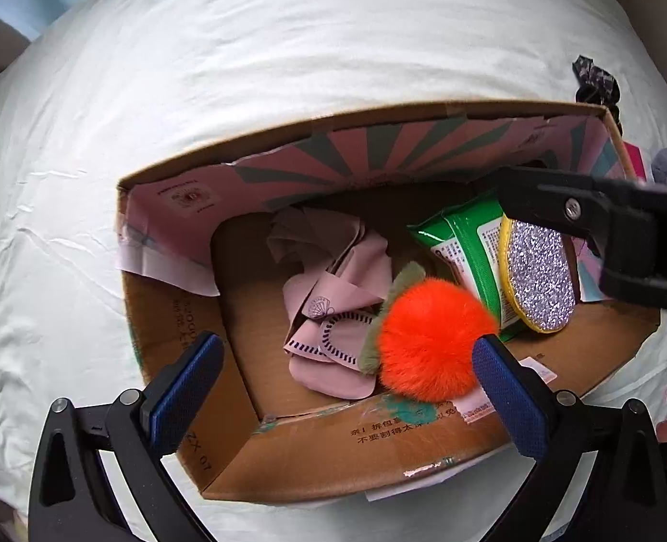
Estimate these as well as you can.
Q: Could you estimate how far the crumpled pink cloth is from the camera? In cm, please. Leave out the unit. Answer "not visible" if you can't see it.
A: 16.8
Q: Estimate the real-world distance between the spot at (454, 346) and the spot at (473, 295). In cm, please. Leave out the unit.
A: 3.4
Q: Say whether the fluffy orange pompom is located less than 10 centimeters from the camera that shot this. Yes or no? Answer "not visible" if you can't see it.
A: No.
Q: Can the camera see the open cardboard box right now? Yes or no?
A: Yes.
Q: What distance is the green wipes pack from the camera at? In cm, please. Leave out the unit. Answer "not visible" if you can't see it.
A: 16.6
